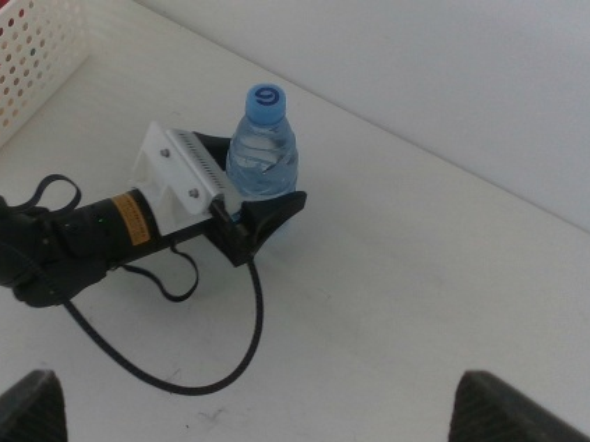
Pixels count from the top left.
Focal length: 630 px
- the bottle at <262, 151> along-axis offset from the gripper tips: 42 centimetres
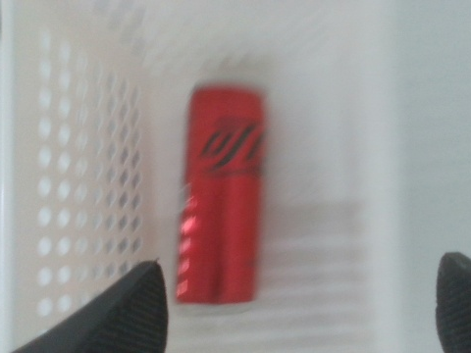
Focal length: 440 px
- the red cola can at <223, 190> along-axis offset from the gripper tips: 15 centimetres
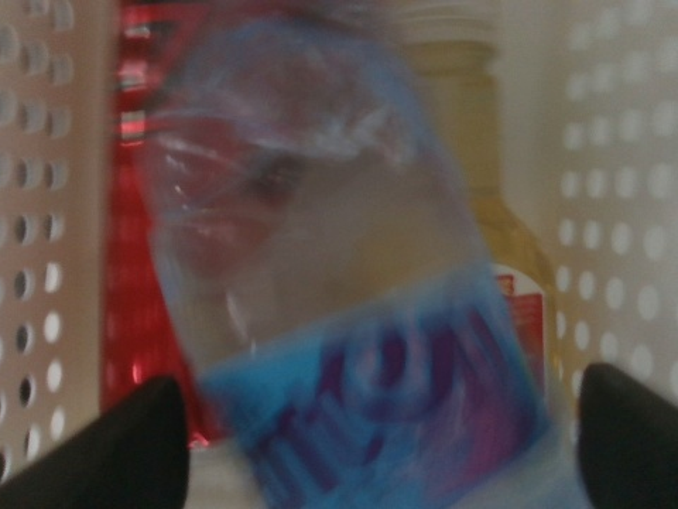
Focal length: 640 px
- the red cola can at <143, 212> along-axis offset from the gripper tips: 10 centimetres
